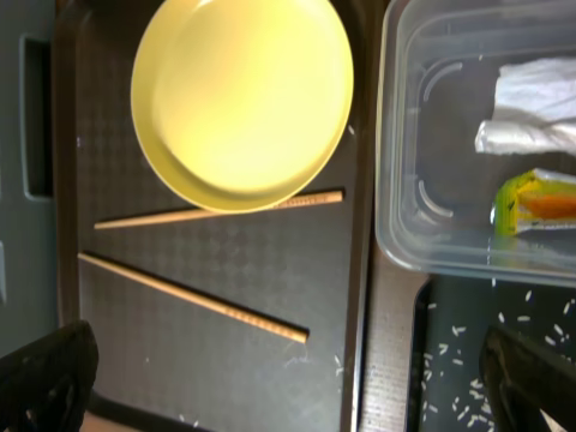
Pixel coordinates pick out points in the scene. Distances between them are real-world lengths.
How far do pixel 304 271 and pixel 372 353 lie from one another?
8.0cm

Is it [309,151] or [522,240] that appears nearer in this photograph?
[522,240]

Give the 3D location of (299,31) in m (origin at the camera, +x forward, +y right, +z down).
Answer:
(0.287, 0.008, -0.137)

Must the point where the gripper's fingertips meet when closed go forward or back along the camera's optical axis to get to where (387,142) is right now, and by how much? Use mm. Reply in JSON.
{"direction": "forward", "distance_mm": 177}

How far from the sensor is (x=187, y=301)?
0.349 meters

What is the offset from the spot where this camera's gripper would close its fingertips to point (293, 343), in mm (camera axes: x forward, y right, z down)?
(223, 6, 70)

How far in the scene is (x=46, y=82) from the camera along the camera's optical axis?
14.45 inches

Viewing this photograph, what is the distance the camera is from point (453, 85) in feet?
0.850

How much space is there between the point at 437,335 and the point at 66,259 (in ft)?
1.144

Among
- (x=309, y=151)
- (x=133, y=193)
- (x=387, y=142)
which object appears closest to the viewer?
(x=387, y=142)

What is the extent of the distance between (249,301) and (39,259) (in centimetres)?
21.9

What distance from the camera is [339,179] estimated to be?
29.2cm

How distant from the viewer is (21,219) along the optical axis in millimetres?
357

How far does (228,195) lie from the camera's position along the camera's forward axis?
319 mm

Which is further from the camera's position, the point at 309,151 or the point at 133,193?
the point at 133,193

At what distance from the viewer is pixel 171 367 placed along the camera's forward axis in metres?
0.362

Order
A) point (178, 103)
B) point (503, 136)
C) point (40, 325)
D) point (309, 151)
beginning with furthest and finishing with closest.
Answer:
point (40, 325) > point (178, 103) > point (309, 151) > point (503, 136)

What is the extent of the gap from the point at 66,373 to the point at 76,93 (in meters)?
0.354

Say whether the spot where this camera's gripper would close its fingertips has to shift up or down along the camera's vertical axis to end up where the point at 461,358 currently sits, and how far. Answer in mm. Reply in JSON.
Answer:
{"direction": "down", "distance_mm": 66}

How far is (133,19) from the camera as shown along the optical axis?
338 mm

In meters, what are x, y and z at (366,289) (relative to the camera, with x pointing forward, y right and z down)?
(0.293, 0.059, 0.055)

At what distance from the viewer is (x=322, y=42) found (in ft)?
0.914

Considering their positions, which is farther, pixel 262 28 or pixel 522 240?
pixel 262 28

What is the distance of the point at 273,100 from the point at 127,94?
143 millimetres

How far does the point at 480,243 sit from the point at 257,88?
19.7 centimetres

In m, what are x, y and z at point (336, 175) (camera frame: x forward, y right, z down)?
(0.292, 0.036, -0.030)

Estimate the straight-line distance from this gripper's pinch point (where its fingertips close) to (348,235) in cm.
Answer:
20.5
